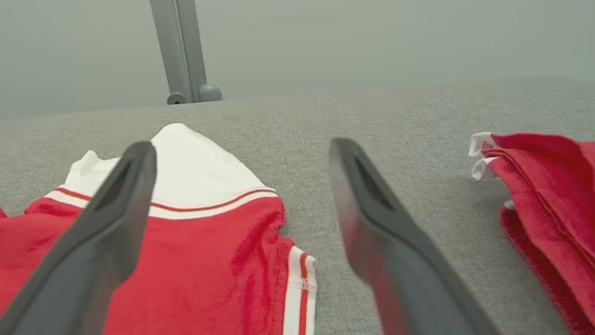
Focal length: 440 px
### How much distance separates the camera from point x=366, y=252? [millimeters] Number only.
89

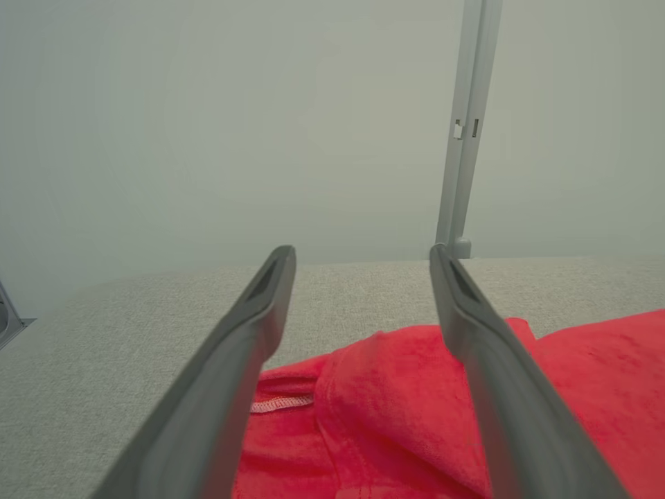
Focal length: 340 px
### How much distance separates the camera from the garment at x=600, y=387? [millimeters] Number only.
181

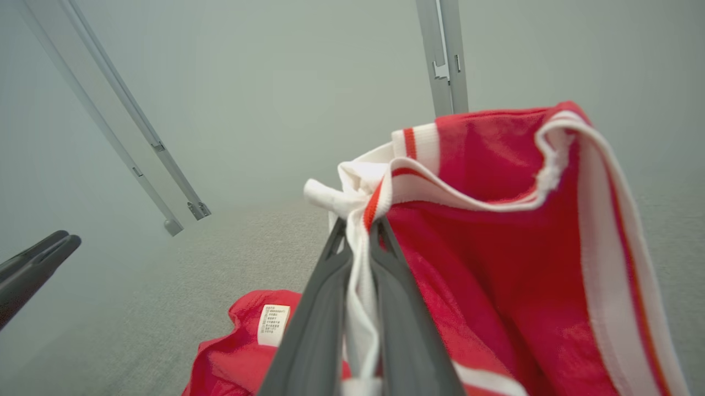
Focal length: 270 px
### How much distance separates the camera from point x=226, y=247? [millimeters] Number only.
432

